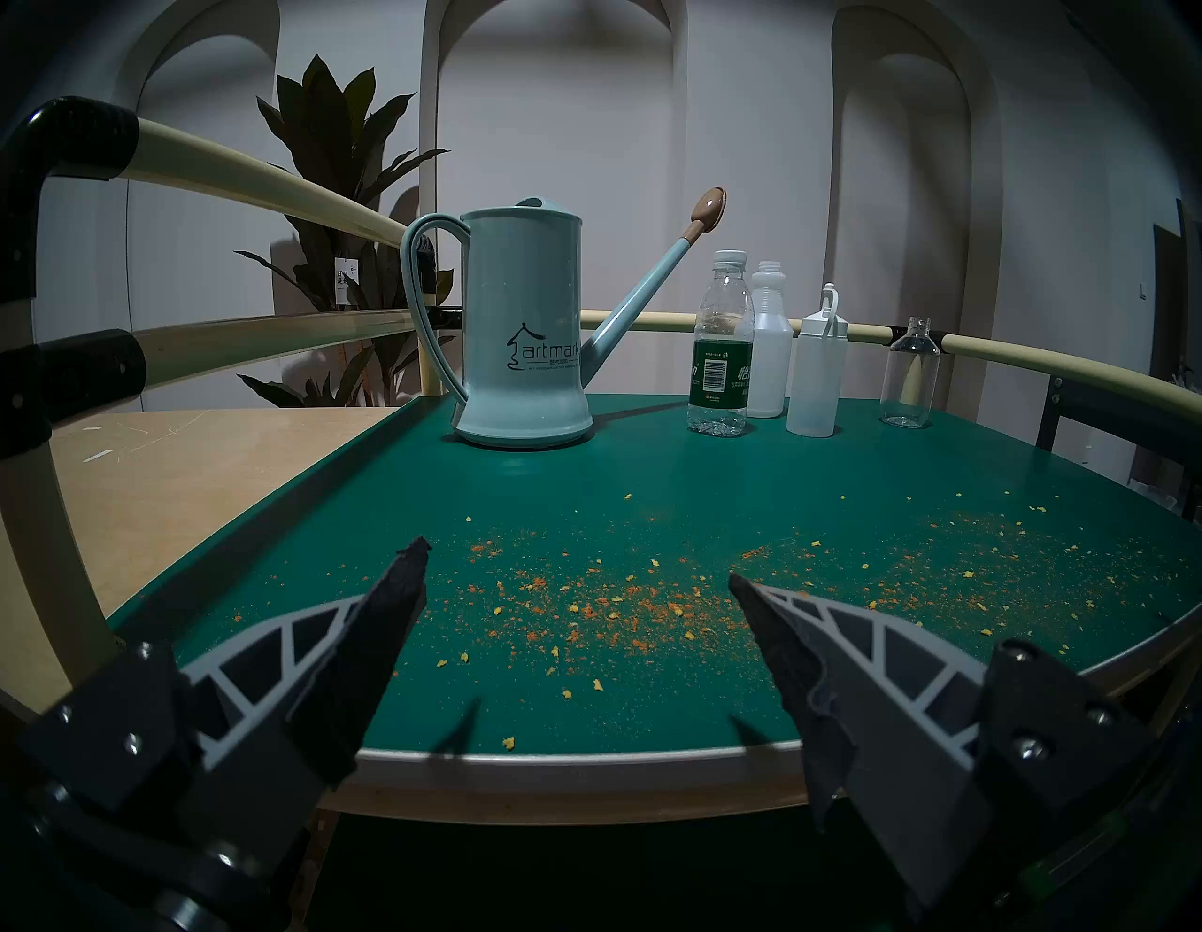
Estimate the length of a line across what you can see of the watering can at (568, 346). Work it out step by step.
True span: about 20.2 cm
Endpoints: (561, 207), (574, 439)
Span in the image = sqrt((574 - 561)^2 + (439 - 207)^2) = 232 px
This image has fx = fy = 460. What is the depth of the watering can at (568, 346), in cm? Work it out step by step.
Distance = focal length * true span / span in the image = 460 * 20.2 / 232 = 40.1 cm
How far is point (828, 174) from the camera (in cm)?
136.2
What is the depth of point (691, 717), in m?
0.143
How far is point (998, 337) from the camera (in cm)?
158.3
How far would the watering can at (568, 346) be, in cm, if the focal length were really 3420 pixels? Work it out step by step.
Distance = focal length * true span / span in the image = 3420 * 20.2 / 232 = 297.8 cm
